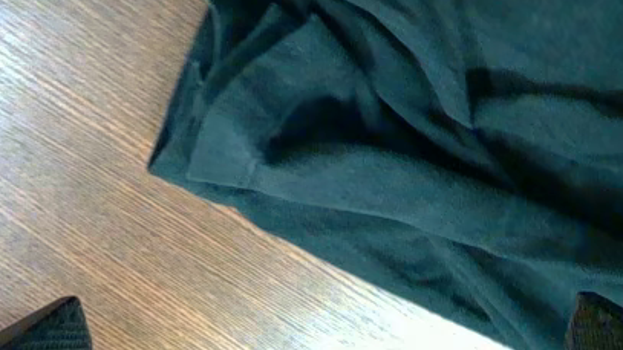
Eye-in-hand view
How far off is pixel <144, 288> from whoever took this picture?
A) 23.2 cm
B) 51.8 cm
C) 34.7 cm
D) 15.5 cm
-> A
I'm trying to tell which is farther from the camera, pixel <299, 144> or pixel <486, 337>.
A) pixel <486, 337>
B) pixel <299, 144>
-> A
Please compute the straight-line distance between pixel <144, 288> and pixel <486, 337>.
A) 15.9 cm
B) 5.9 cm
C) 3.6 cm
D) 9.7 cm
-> A
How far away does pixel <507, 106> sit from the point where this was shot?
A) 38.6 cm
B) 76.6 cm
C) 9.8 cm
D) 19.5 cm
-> D
